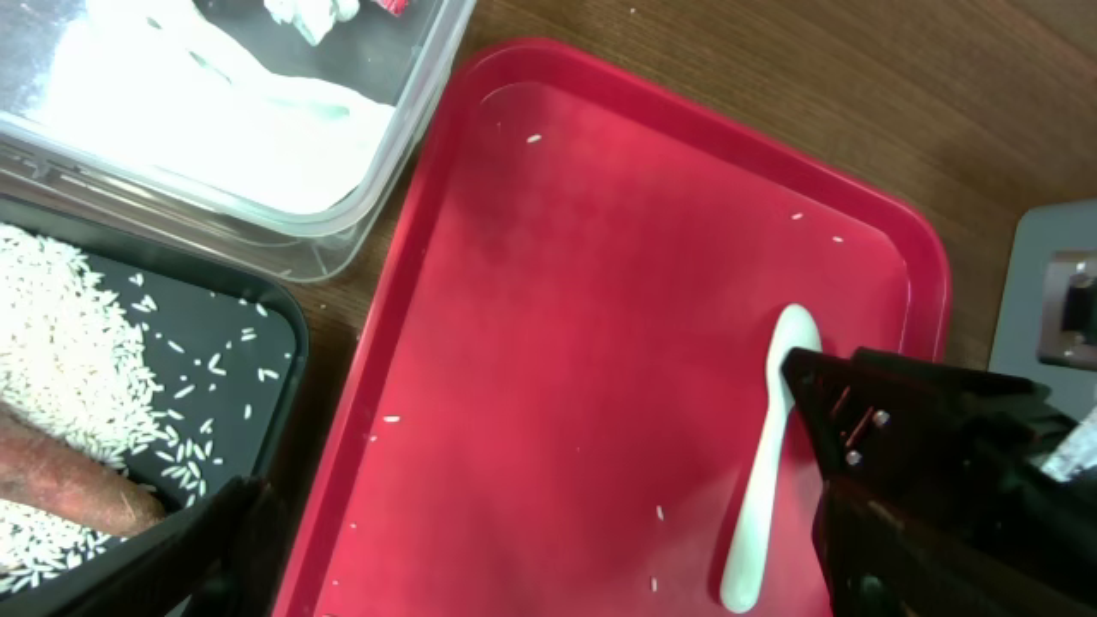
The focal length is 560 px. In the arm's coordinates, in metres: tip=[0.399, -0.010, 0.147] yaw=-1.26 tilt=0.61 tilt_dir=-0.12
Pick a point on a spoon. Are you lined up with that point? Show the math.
Spoon: at (765, 463)
Spot straight below the gripper: (444, 417)
Offset right in the image ≈ 0.168 m
Offset up in the image ≈ -0.027 m
Image right, in the arm's axes = (cos(yaw), sin(yaw)) = (cos(-1.26), sin(-1.26)) = (0.306, -0.952)
Image up, in the arm's axes = (-sin(yaw), cos(yaw)) = (0.952, 0.306)
Move = offset right × image right + offset up × image up = 0.168 × (0.306, -0.952) + (-0.027) × (0.952, 0.306) = (0.026, -0.168) m
Target = tip + move = (0.399, -0.010) + (0.026, -0.168) = (0.425, -0.178) m
Length of the move = √(0.026² + (-0.168)²) = 0.170 m
Lined up (within 0.02 m)? 0.170 ≥ 0.02, so no
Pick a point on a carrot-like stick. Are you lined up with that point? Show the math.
Carrot-like stick: at (77, 489)
Spot straight below the gripper: (444, 417)
Offset right in the image ≈ -0.129 m
Offset up in the image ≈ -0.022 m
Image right, in the arm's axes = (cos(yaw), sin(yaw)) = (cos(-1.26), sin(-1.26)) = (0.306, -0.952)
Image up, in the arm's axes = (-sin(yaw), cos(yaw)) = (0.952, 0.306)
Move = offset right × image right + offset up × image up = -0.129 × (0.306, -0.952) + (-0.022) × (0.952, 0.306) = (-0.060, 0.116) m
Target = tip + move = (0.399, -0.010) + (-0.060, 0.116) = (0.339, 0.106) m
Length of the move = √((-0.060)² + 0.116²) = 0.131 m
Lined up (within 0.02 m)? 0.131 ≥ 0.02, so no
